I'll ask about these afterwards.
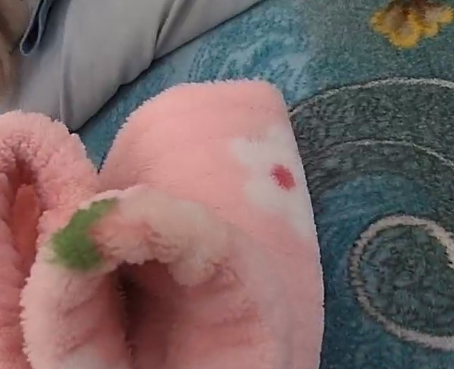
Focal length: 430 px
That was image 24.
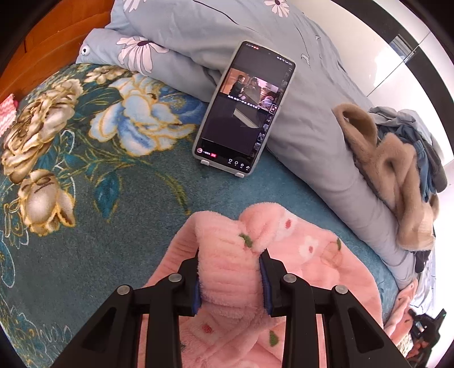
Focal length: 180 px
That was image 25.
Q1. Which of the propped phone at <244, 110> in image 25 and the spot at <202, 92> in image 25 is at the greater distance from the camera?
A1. The spot at <202, 92> in image 25 sits farther back.

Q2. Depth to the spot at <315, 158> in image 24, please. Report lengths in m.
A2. Roughly 0.151 meters.

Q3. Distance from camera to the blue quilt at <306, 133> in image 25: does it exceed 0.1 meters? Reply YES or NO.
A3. YES

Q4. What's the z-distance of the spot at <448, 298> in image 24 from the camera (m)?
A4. That's 0.108 meters.

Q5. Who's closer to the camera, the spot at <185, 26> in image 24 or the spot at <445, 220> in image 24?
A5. The spot at <445, 220> in image 24 sits closer.

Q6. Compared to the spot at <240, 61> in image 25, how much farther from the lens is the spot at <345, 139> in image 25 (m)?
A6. Depth difference is 0.101 meters.

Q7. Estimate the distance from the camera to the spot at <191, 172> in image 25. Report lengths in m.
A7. About 0.202 meters from the camera.

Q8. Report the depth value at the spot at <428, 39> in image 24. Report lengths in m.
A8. 0.131 meters or so.

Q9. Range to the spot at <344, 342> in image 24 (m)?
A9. Its depth is about 0.125 meters.

